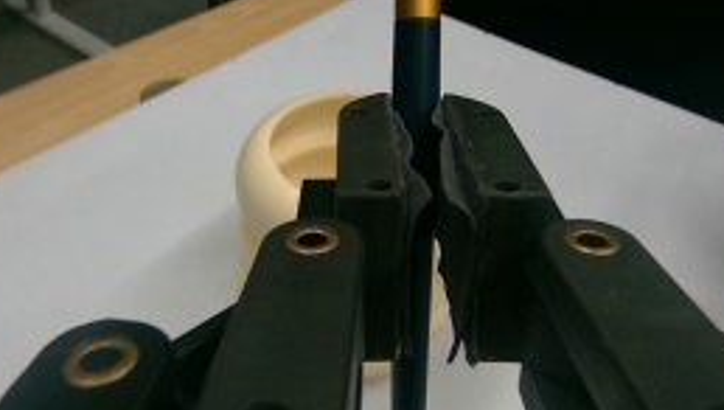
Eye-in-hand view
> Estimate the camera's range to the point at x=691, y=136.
From where the picture was taken, the point at x=691, y=136 is about 473 millimetres away.
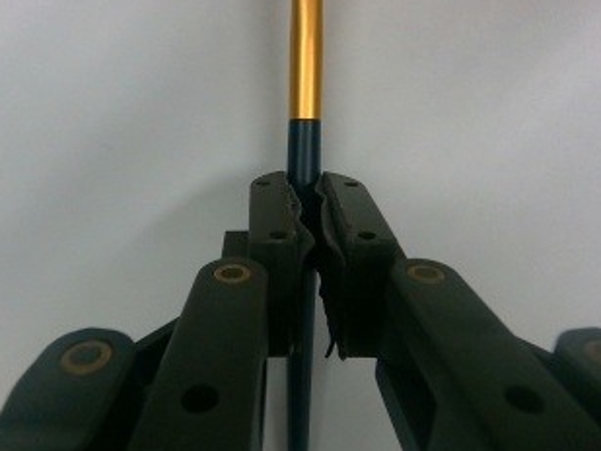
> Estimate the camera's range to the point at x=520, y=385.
From where the picture was taken, the point at x=520, y=385 is about 53 millimetres away.
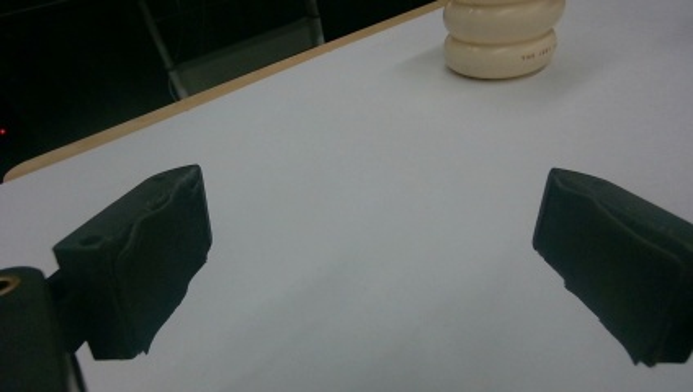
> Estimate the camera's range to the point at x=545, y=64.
From where the picture was taken, the point at x=545, y=64 is about 329 millimetres away.
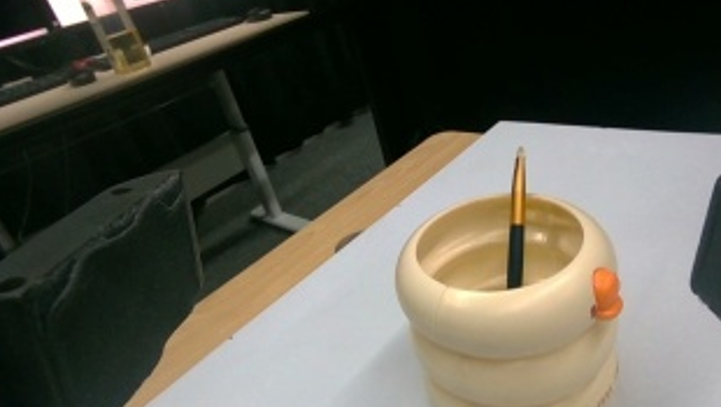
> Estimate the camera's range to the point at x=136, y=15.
From where the picture was taken, the point at x=136, y=15 is about 1640 millimetres away.
